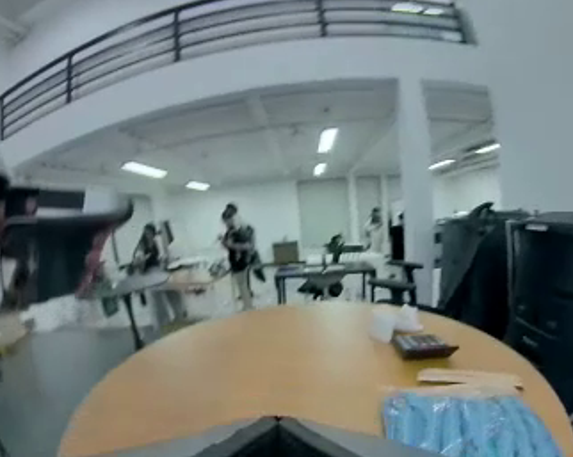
Give me the depth of the packet at (483, 440). In feet, please.

0.7 feet

Give me the depth of the calculator at (426, 345). In feet, please.

1.6 feet

Give me the depth of the surface at (185, 57). In feet, please.

8.1 feet

Give me the depth of the surface at (235, 93). In feet, please.

7.7 feet

Give me the depth of the surface at (410, 68). In feet, please.

7.2 feet

Give me the depth of the surface at (178, 93). In feet, please.

7.7 feet

Distance of the surface at (230, 269) from the lens (feet)?

12.6 feet

What's the z-distance of the surface at (98, 176) from the camera (feet)?

13.5 feet

